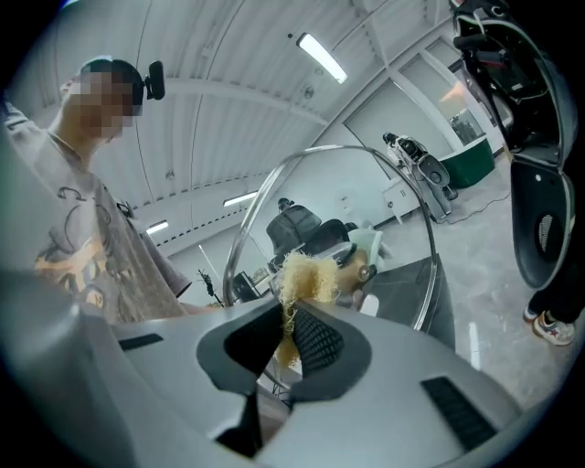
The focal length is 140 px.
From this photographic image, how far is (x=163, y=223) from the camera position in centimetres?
202.7

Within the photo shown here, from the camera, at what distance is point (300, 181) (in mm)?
4002

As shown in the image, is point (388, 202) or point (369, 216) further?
point (369, 216)

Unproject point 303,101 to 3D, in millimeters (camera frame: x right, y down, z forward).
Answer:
(209, -2294, 1939)

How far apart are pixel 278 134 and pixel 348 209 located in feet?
8.007

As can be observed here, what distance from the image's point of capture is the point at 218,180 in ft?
8.541

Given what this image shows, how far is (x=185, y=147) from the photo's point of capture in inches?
57.18

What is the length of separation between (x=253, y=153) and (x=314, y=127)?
164.2cm

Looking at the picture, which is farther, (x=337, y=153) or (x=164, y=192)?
(x=337, y=153)

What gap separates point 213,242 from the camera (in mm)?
4149

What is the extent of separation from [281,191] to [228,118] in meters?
3.135

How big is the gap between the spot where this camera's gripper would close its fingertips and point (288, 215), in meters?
0.693

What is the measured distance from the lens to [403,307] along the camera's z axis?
0.250m

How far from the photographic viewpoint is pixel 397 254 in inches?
63.94

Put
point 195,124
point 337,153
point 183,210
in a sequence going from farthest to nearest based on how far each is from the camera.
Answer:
point 337,153
point 183,210
point 195,124

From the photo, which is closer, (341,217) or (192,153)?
(192,153)

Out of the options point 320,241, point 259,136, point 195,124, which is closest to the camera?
point 320,241

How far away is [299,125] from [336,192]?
1851 millimetres

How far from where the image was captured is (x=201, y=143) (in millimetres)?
1596

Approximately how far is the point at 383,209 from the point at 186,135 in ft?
12.815

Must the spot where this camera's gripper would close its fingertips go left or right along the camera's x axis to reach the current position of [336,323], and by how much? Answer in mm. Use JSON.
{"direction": "right", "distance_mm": 33}

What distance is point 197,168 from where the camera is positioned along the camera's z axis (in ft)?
6.414

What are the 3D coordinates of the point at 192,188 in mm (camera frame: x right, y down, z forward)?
(-1916, -795, 2279)

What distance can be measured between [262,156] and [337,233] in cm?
285.6

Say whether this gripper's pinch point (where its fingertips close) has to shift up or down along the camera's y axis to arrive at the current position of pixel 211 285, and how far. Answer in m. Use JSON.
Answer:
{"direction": "down", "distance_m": 1.519}

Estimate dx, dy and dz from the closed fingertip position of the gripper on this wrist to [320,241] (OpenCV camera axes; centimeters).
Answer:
(16.4, 1.2, 62.6)

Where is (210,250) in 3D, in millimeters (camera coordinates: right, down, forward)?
(-2584, 679, 4026)
